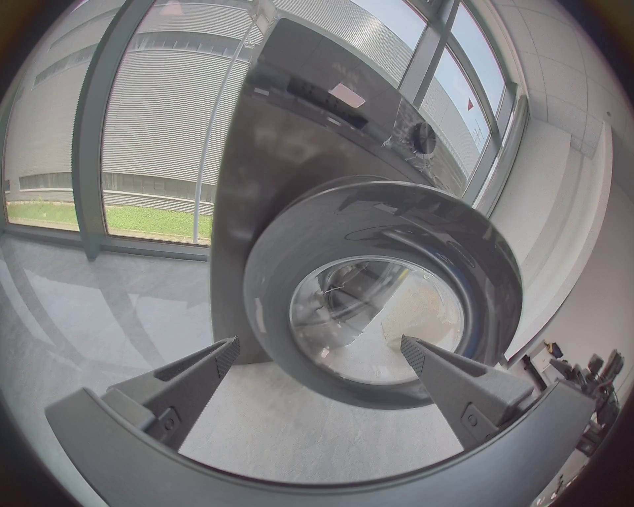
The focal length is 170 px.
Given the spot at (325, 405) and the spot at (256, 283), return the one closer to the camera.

the spot at (256, 283)

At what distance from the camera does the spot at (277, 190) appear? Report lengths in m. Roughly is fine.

0.23 m

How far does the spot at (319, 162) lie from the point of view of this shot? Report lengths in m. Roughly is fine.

0.22 m

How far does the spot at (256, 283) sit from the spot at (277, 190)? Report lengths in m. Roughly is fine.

0.15 m

